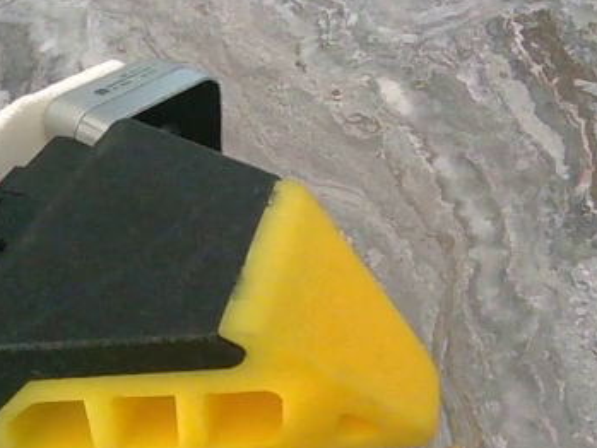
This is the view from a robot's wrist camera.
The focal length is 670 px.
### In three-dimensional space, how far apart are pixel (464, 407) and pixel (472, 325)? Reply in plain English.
About 3.8 cm.

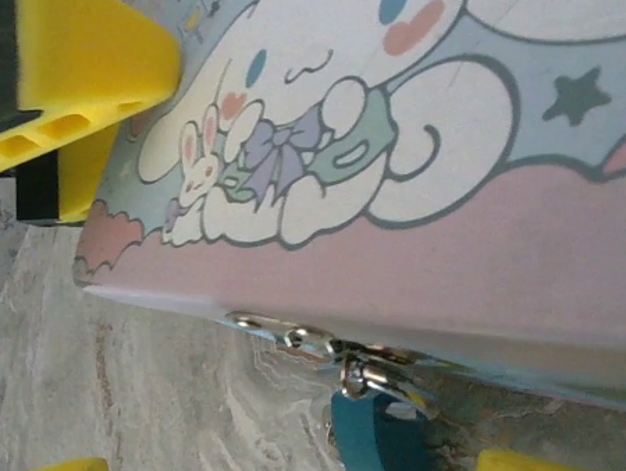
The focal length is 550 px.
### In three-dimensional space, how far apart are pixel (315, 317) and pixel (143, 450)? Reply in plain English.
About 19.2 cm.

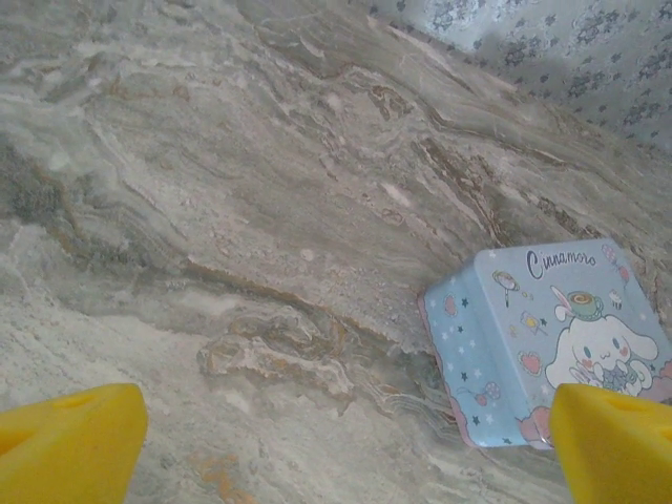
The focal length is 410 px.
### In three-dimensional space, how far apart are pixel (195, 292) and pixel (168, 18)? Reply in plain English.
About 25.8 cm.

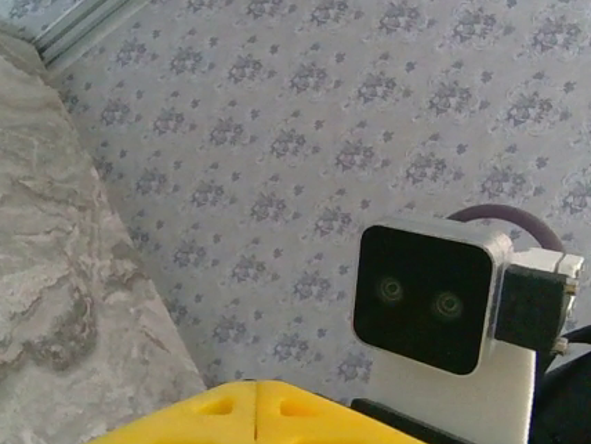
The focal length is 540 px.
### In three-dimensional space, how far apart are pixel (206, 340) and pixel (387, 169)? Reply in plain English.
About 33.2 cm.

